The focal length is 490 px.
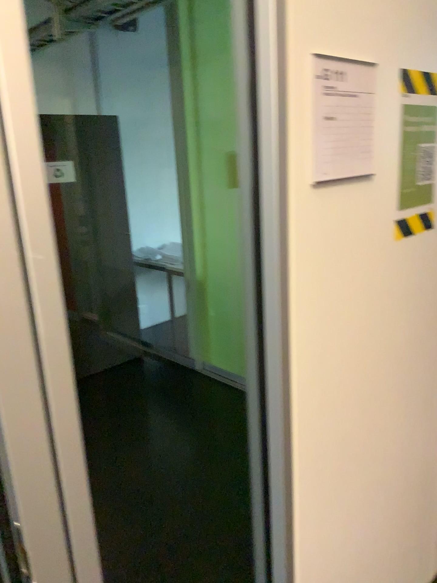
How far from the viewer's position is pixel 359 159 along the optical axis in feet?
3.18

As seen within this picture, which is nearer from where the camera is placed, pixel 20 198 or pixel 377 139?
pixel 20 198

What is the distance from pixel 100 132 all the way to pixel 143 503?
2489 millimetres

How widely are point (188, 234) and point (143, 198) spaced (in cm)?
123

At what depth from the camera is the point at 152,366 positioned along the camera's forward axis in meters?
3.84

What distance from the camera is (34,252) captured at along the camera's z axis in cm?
54

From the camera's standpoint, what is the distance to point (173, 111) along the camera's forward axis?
3.34 m

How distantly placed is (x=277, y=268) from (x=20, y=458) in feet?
1.63

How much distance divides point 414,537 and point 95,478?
1.57m

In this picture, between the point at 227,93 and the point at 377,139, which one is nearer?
the point at 377,139

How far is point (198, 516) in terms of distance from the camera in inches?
85.9

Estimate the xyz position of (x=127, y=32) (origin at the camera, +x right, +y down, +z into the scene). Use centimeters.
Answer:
(-77, -217, 416)

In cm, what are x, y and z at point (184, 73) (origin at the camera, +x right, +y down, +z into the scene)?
(-22, -139, 318)

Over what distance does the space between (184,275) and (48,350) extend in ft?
9.78

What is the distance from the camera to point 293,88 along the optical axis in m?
0.81

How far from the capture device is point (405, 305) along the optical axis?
4.02ft

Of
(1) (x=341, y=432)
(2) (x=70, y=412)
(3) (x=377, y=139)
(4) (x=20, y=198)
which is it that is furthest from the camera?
(1) (x=341, y=432)

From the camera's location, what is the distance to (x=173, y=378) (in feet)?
11.9

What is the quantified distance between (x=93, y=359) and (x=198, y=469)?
4.99ft

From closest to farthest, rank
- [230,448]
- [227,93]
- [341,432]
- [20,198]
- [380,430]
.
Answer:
[20,198]
[341,432]
[380,430]
[230,448]
[227,93]

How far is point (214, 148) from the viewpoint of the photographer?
317 cm

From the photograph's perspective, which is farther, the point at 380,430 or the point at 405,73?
the point at 380,430

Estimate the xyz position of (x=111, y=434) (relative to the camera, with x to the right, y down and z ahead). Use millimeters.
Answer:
(-624, 882, 2859)
